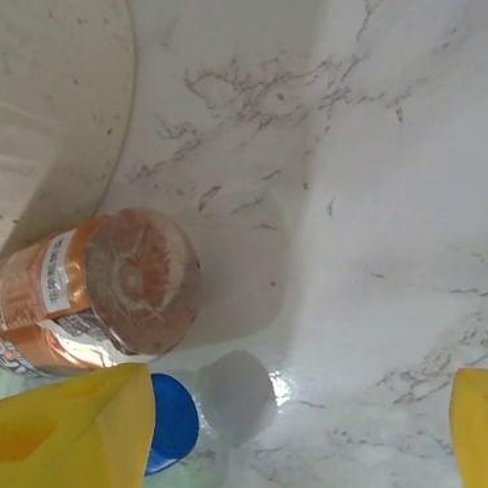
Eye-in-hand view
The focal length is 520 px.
Relative to the gripper's fingertips, the blue cap near (175, 426) is positioned 0.05m left, 0.08m down and 0.06m forward.
The distance from the fingertips to the brown bottle near (105, 293) is 0.10m.
